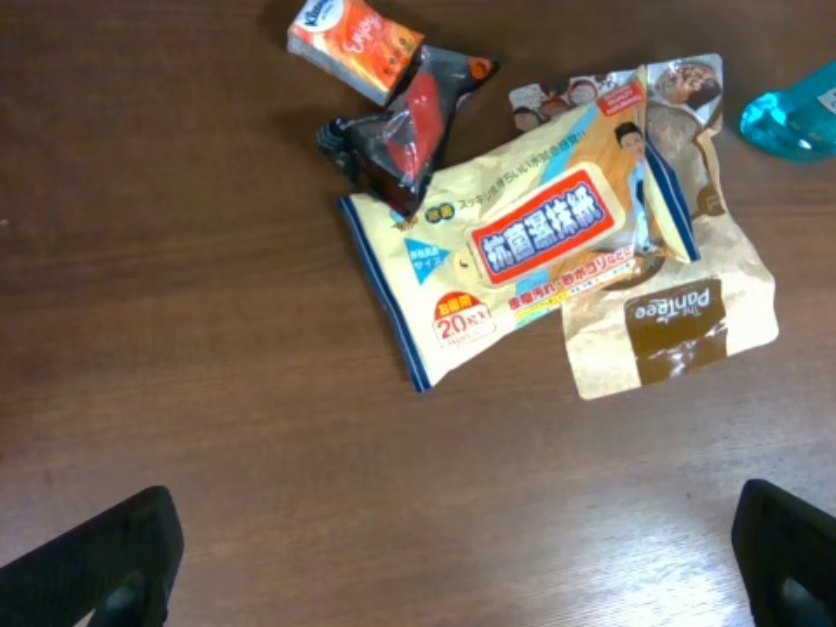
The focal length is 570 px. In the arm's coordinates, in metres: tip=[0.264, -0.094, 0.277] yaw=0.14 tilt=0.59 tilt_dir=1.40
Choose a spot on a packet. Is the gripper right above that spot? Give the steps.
Packet: at (361, 46)
Going straight down, the gripper lands at: (370, 406)
Offset right in the picture ≈ -0.014 m
Offset up in the picture ≈ 0.229 m
Picture right, in the arm's axes = (cos(yaw), sin(yaw)) = (cos(0.14), sin(0.14)) = (0.990, 0.140)
Picture up, in the arm's axes = (-sin(yaw), cos(yaw)) = (-0.140, 0.990)
Move = offset right × picture right + offset up × picture up = -0.014 × (0.990, 0.140) + 0.229 × (-0.140, 0.990) = (-0.046, 0.225) m
Goal = tip + move = (0.264, -0.094) + (-0.046, 0.225) = (0.218, 0.131) m
Distance to move = √((-0.046)² + 0.225²) = 0.230 m
Lined up (within 0.02 m)? 0.230 ≥ 0.02, so no
